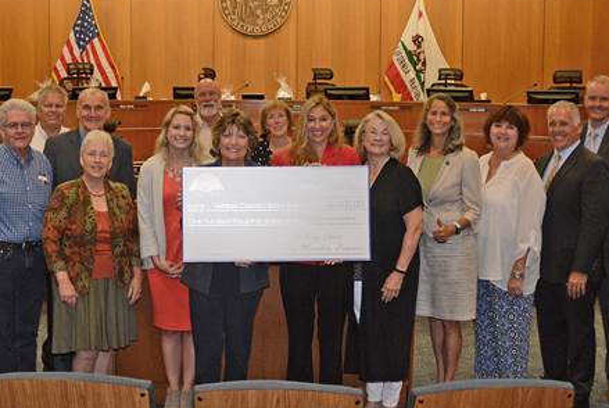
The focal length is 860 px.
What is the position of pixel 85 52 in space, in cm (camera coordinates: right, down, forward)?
(-303, -210, 1176)

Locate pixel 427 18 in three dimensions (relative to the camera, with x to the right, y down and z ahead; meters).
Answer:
(1.80, -2.71, 12.71)

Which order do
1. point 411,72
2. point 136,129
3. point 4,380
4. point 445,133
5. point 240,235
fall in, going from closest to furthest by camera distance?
point 4,380 < point 240,235 < point 445,133 < point 136,129 < point 411,72

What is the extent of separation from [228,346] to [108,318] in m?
0.54

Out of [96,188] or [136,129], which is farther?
[136,129]

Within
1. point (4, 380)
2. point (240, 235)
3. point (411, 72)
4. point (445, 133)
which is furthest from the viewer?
point (411, 72)

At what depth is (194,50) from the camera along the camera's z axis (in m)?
12.8

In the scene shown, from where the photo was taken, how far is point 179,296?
3.96 metres

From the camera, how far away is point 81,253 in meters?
3.65

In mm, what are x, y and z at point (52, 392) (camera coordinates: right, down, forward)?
(-641, 478, 2145)

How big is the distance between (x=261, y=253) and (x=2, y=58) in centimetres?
1060

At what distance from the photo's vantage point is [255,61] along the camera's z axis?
12831 millimetres

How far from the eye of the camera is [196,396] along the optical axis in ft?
6.91

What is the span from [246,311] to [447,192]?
110 cm

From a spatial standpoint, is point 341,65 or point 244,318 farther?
point 341,65

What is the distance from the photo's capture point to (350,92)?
32.6ft

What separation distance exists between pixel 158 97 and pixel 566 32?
616 centimetres

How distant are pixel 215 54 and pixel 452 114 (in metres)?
9.16

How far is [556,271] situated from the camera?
167 inches

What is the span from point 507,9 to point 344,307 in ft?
33.0

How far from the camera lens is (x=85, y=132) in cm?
441

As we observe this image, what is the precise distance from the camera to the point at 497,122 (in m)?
4.11

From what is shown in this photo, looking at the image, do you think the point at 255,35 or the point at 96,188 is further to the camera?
the point at 255,35
